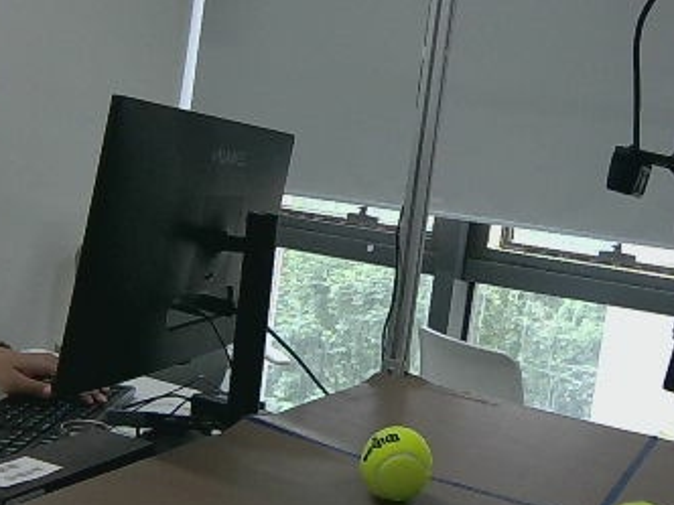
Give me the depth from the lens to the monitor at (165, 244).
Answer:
111.3 centimeters from the camera.
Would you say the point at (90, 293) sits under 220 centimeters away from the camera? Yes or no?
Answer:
Yes.
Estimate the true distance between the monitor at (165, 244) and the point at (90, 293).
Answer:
Roughly 15.0 centimeters.
